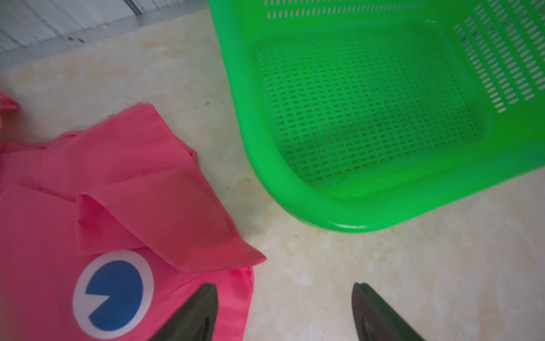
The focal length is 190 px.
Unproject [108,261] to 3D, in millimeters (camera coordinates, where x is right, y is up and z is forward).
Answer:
(-124, -57, 138)

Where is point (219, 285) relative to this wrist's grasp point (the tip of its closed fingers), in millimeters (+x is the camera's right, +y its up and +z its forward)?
(-47, -29, 57)

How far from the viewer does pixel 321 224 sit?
99 millimetres

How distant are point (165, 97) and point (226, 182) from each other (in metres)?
0.103

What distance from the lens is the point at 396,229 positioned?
200 millimetres

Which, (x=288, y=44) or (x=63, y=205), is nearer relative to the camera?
(x=63, y=205)

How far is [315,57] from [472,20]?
0.751 feet

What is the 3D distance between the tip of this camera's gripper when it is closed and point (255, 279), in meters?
0.078

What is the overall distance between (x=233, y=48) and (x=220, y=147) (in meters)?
0.090

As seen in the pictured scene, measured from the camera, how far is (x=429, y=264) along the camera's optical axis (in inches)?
7.76

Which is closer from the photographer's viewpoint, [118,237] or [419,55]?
[118,237]

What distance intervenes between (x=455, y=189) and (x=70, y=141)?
0.284m

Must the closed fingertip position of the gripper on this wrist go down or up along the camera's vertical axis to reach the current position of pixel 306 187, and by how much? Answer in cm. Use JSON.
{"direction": "up", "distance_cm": 4.6}

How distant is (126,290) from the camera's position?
136mm

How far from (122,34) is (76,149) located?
0.129 m

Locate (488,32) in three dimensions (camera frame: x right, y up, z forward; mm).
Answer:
(274, 179, 249)

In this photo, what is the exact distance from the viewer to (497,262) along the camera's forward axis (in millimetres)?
213

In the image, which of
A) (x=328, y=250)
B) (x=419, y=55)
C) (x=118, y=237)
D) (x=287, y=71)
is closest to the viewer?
(x=118, y=237)

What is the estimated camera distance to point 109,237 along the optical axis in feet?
0.442

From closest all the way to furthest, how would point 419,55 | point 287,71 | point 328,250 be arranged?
point 328,250 → point 287,71 → point 419,55

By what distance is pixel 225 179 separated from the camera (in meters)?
0.180

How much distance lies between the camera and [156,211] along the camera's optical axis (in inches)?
5.53

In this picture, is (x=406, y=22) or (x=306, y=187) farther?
(x=406, y=22)

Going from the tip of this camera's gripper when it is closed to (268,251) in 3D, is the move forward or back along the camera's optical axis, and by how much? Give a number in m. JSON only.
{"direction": "forward", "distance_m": 0.076}

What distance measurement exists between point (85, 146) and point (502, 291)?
16.90 inches

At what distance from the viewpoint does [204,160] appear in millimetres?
181

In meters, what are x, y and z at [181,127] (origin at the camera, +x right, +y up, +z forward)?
(-0.094, 0.047, 0.185)
